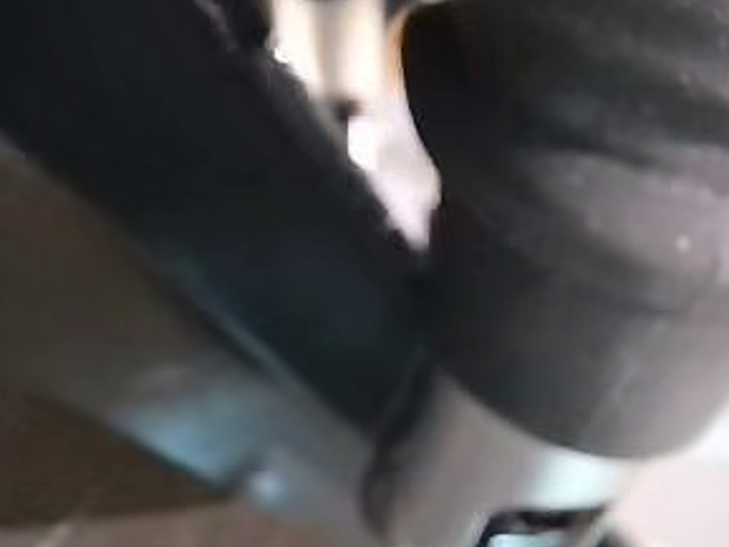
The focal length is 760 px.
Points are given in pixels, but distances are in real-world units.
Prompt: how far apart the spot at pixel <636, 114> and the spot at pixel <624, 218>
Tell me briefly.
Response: My estimate is 0.9 centimeters.

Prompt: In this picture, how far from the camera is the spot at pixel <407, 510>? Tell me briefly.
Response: 11.6 centimeters or so.

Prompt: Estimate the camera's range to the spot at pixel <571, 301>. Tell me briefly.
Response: Close to 7.4 centimeters.

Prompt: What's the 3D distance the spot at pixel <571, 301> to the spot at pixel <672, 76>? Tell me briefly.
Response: I'd say 2.2 centimeters.

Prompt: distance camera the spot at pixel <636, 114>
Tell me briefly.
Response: Maybe 6.4 centimeters.

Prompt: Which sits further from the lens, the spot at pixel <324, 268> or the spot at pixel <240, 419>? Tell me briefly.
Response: The spot at pixel <240, 419>, by depth.

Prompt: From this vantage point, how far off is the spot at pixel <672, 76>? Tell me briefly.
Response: Its depth is about 6.3 centimeters.

